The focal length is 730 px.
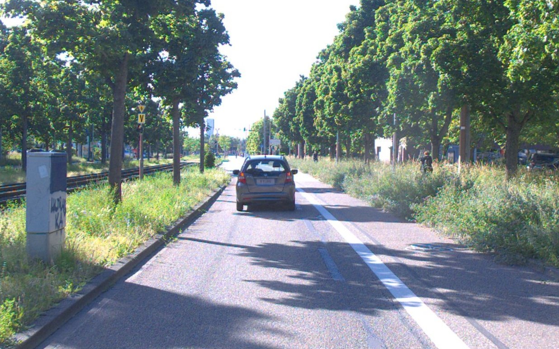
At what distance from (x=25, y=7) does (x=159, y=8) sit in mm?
3534

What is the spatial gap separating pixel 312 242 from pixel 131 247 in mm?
3657

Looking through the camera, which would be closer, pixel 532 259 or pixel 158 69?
pixel 532 259

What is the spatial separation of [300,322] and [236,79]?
114 feet

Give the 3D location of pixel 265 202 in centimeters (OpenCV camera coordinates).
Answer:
(-38, 71, 1967)

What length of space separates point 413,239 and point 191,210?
6.82 meters

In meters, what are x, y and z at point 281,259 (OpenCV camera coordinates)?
(0.03, 1.22, 10.98)

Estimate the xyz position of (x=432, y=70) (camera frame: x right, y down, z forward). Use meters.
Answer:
(5.79, -3.76, 27.43)

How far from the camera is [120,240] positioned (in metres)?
11.1

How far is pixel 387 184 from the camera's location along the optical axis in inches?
934

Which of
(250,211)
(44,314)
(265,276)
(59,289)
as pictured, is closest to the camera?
(44,314)

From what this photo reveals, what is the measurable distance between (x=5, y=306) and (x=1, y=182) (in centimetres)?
3168

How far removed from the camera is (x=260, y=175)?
19717 mm

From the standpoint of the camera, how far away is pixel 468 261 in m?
10.7

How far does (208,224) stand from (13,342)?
1108cm

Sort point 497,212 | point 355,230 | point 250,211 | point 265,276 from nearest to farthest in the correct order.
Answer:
1. point 265,276
2. point 497,212
3. point 355,230
4. point 250,211

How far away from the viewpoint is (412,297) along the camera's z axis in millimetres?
8053

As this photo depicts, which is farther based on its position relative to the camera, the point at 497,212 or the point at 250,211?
the point at 250,211

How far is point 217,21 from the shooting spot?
25044mm

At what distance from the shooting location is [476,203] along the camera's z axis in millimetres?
14270

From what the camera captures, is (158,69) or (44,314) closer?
(44,314)

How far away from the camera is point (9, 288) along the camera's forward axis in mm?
6807

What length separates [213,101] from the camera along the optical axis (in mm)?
39133
